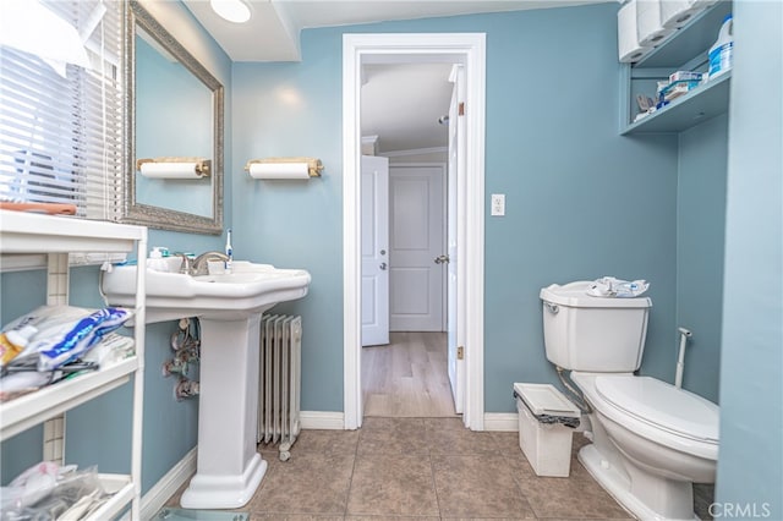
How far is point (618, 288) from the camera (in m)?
1.498
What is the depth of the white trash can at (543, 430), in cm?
140.2
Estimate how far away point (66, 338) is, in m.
0.652
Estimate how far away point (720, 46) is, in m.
1.198
